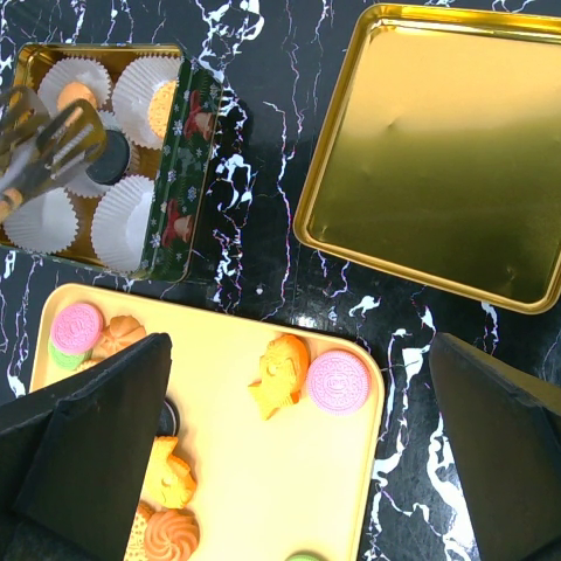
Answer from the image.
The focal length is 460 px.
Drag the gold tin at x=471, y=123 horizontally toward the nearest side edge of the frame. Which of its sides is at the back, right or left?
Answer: left
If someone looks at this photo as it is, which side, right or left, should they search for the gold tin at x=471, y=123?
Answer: right
